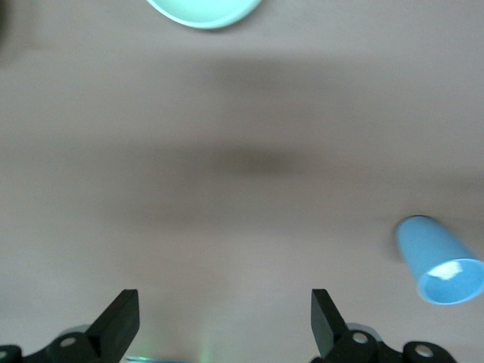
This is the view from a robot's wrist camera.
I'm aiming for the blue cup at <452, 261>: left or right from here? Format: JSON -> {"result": "right"}
